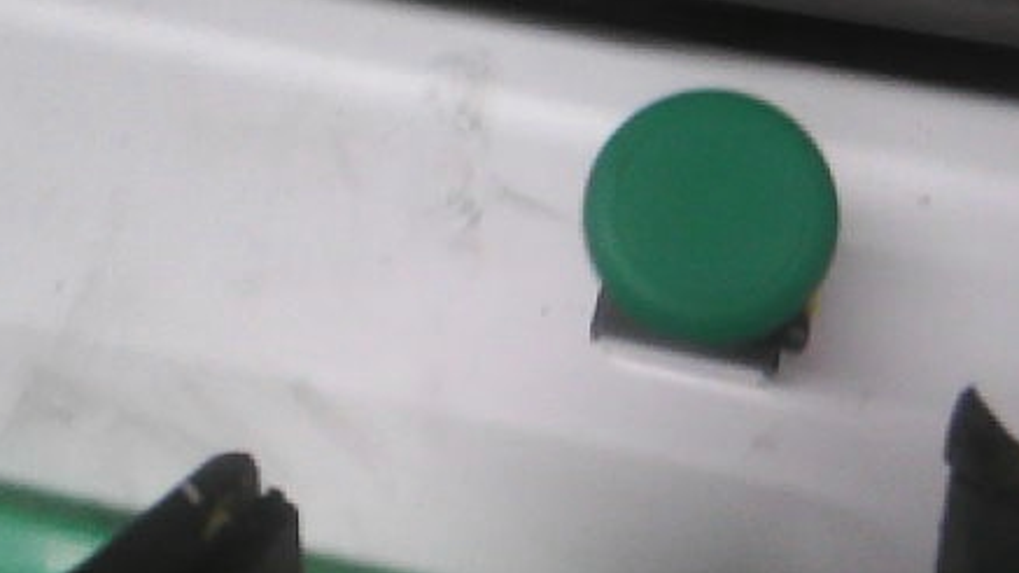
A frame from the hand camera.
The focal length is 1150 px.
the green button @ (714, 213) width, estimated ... 4 cm
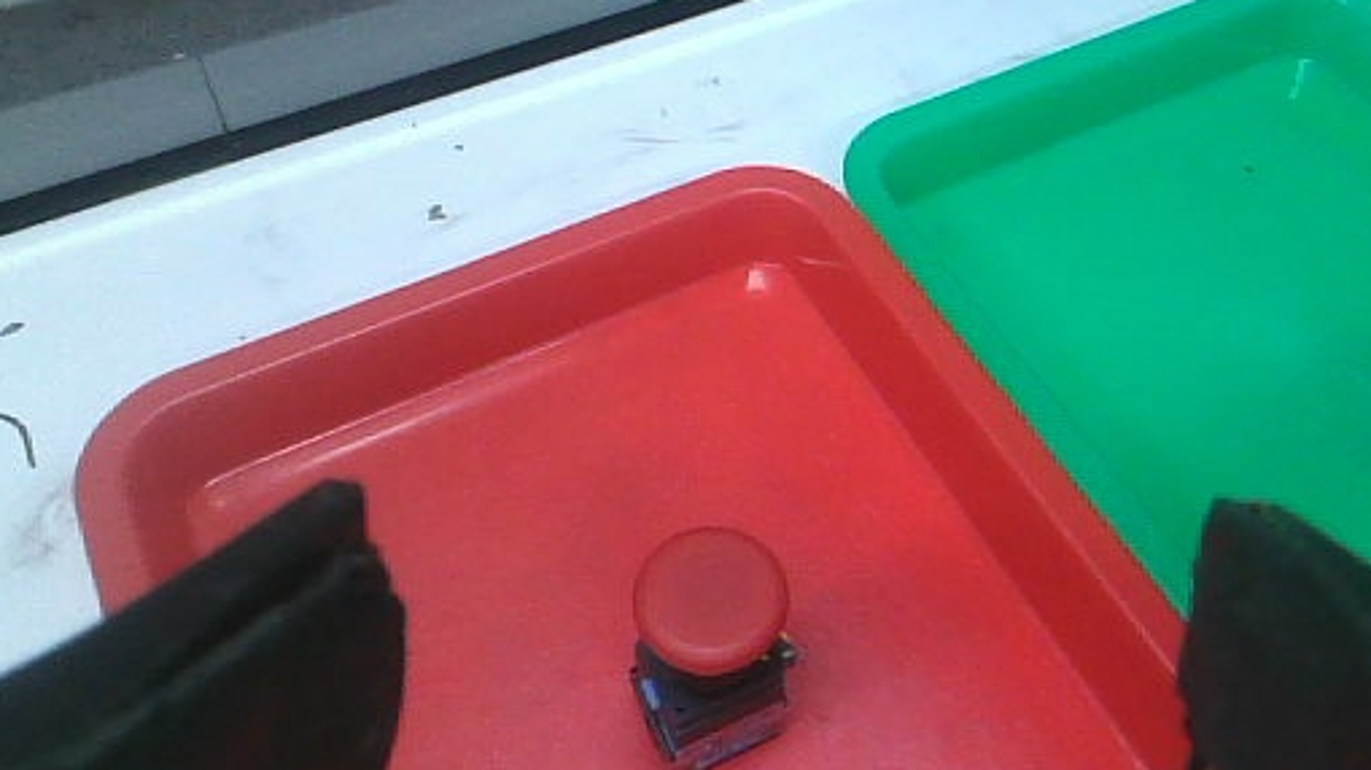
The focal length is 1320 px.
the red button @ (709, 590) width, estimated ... 4 cm
